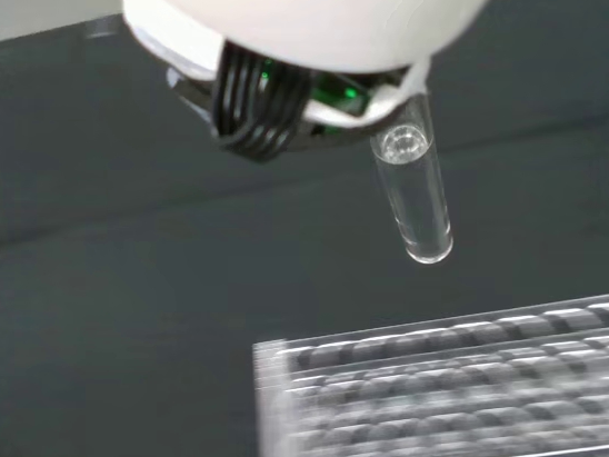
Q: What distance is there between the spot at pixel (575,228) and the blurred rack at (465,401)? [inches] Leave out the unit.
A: 6.1
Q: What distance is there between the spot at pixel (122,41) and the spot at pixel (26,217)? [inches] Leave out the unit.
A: 10.0
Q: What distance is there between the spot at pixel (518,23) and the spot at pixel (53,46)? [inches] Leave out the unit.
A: 19.9
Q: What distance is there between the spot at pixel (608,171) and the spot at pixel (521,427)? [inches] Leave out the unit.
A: 8.5
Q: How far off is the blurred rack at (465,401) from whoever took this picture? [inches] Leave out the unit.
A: 16.3
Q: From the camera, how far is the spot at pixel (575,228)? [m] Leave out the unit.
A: 0.479
